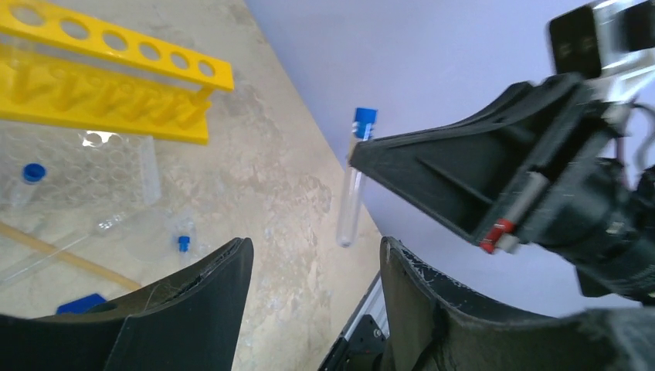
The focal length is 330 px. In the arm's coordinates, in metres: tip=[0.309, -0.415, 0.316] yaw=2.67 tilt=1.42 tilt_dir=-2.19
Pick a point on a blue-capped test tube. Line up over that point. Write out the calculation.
Blue-capped test tube: at (364, 114)
Where the gripper would land: (116, 318)
Offset right in the image ≈ 0.019 m
Offset up in the image ≈ 0.078 m
Image right, in the arm's axes = (cos(yaw), sin(yaw)) = (cos(2.67), sin(2.67)) = (-0.891, 0.454)
Image up, in the arm's axes = (-sin(yaw), cos(yaw)) = (-0.454, -0.891)
Move = offset right × image right + offset up × image up = 0.019 × (-0.891, 0.454) + 0.078 × (-0.454, -0.891) = (-0.052, -0.061) m
Target = tip + move = (0.309, -0.415) + (-0.052, -0.061) = (0.257, -0.476) m
Distance to move = √((-0.052)² + (-0.061)²) = 0.080 m
Lined up already (within 0.02 m)? 0.080 ≥ 0.02, so no
